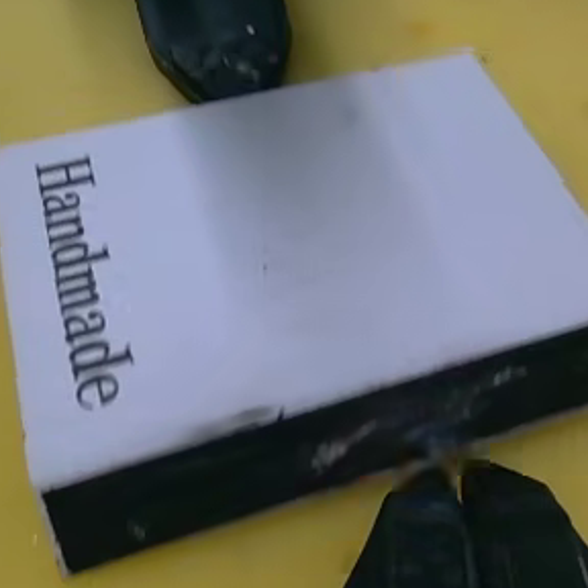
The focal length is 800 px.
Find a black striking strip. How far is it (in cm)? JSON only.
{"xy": [150, 503], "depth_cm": 9.7}
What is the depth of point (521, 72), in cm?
14.9
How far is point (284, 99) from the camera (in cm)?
13.4
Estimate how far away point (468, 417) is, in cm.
10.5
